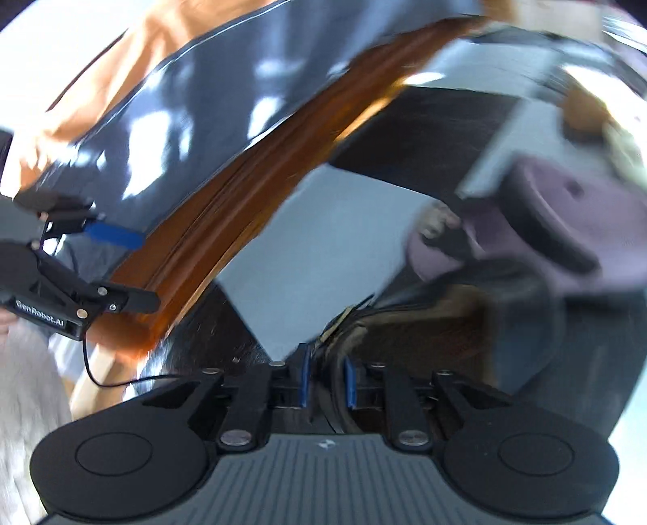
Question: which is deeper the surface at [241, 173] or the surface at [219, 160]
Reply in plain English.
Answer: That would be the surface at [241, 173].

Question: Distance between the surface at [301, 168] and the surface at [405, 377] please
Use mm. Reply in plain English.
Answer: I get 479 millimeters.

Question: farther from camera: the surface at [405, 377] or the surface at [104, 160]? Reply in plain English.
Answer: the surface at [104, 160]

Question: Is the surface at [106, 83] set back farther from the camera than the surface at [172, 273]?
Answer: No

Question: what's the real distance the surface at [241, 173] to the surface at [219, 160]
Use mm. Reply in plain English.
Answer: Roughly 81 millimeters.

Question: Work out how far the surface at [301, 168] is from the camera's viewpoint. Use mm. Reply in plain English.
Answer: The surface at [301, 168] sits about 503 millimeters away.

